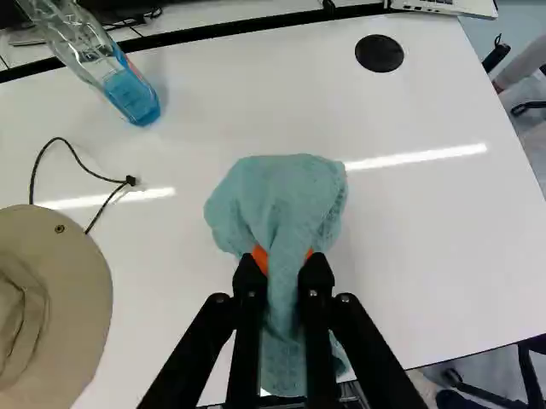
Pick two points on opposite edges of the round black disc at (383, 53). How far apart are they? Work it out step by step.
Real span ≈ 9.1 cm
Edge pixels: (355, 53), (403, 53)
Apparent span = 403 − 355 = 48 px
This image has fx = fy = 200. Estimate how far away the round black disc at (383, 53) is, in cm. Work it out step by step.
Distance = focal length × real span ÷ apparent span = 200 × 9.1 ÷ 48 = 37.9 cm
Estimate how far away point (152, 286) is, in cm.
28.4
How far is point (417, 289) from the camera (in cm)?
28.8
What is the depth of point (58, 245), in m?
0.281
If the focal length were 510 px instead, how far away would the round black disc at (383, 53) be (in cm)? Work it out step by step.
Distance = focal length × real span ÷ apparent span = 510 × 9.1 ÷ 48 = 96.7 cm
